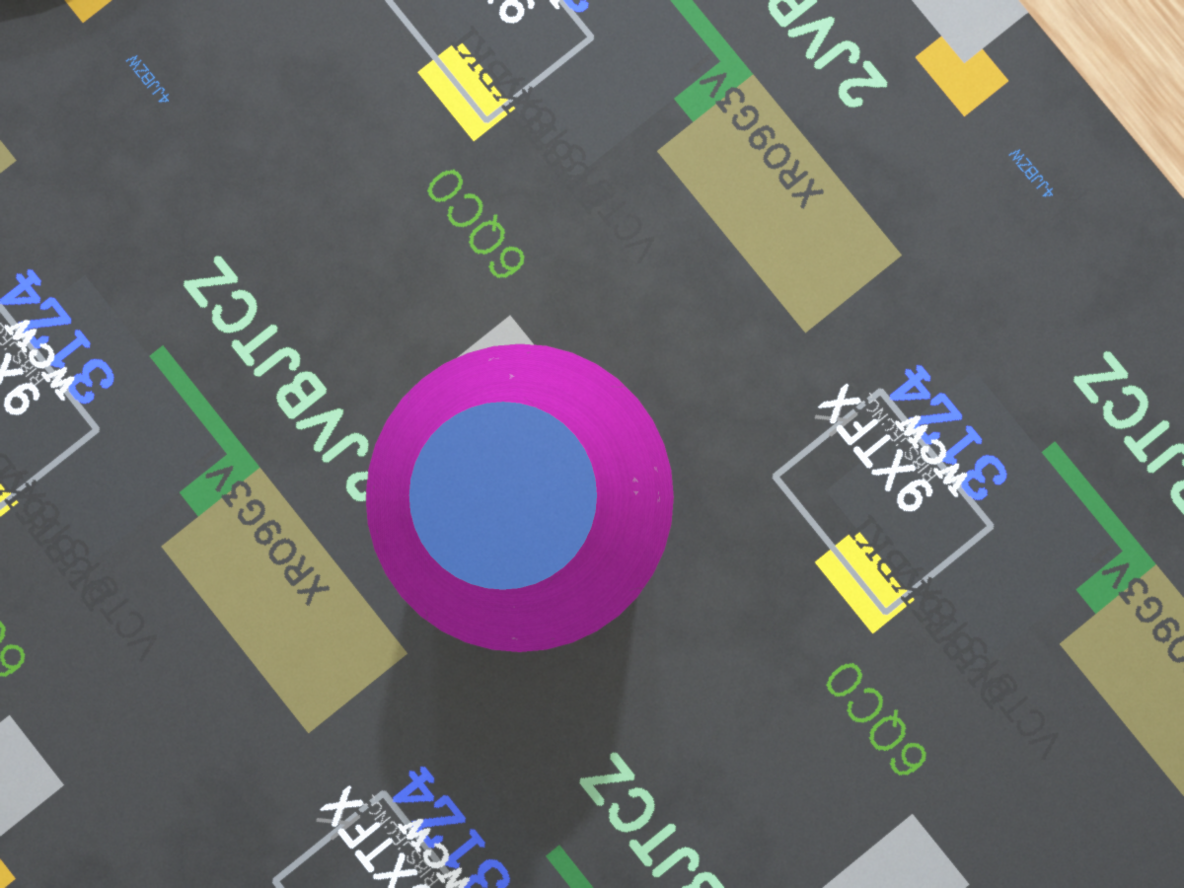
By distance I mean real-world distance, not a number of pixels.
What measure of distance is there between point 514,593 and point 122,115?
0.714 feet

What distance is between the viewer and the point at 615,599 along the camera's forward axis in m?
0.251

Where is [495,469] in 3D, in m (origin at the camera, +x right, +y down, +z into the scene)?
(-0.015, 0.004, 0.211)

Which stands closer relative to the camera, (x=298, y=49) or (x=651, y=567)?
(x=651, y=567)

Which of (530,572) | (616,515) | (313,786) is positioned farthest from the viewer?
(313,786)

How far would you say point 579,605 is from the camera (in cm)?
24.5

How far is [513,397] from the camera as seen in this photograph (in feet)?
0.776

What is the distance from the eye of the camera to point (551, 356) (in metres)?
0.255

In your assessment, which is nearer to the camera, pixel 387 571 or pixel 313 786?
pixel 387 571

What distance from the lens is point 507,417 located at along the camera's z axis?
0.692 ft

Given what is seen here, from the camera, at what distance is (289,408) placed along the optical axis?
0.368m

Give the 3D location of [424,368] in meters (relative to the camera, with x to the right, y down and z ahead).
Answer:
(-0.047, -0.021, 0.369)

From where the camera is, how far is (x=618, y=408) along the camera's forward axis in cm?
25.0

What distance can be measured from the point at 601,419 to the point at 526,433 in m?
0.034

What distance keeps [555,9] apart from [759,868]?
0.247 m

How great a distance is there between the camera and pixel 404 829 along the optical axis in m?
0.363

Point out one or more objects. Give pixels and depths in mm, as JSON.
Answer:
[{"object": "bottle", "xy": [519, 497], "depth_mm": 210}]
